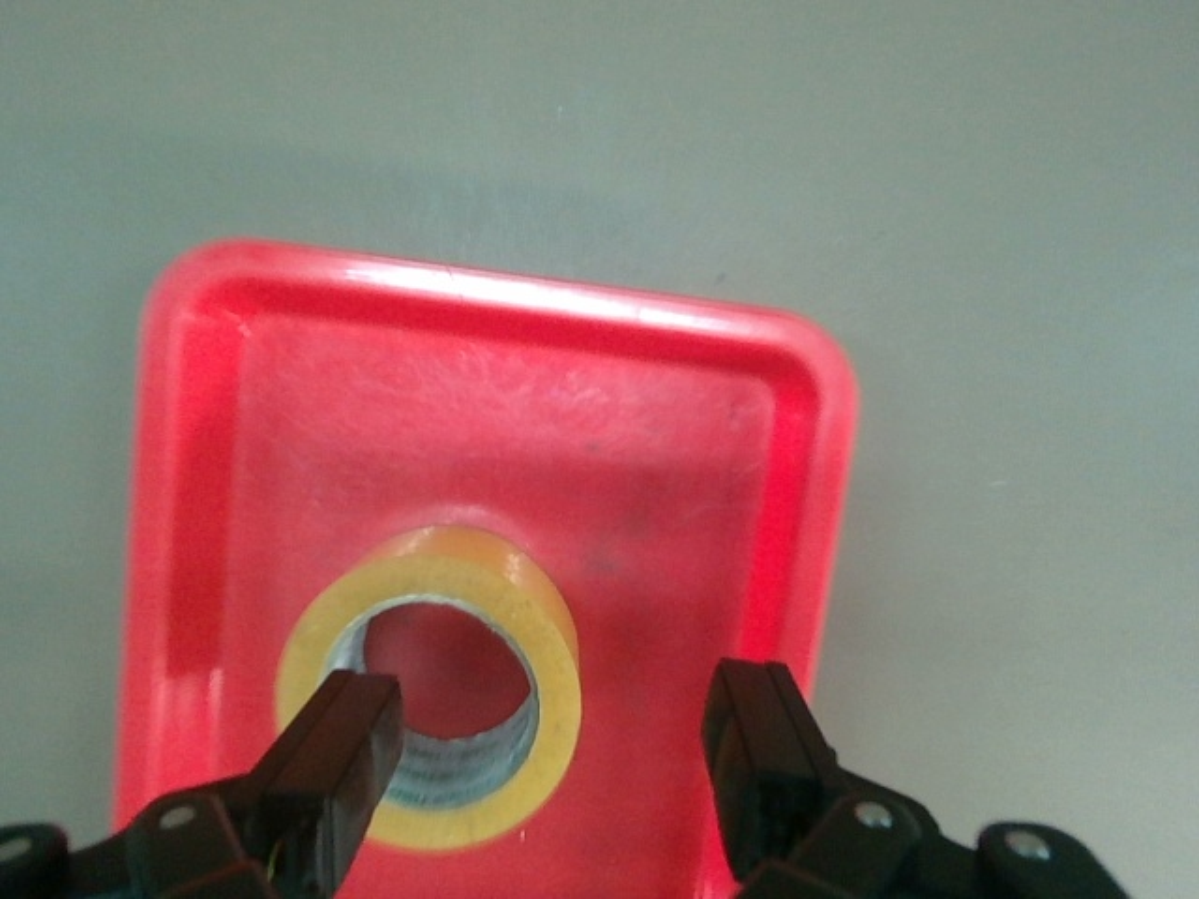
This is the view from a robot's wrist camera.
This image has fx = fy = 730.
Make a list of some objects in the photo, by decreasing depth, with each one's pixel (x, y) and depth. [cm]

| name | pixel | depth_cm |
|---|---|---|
| red plastic tray | [677, 469] | 30.3 |
| yellow tape roll | [443, 795] | 27.5 |

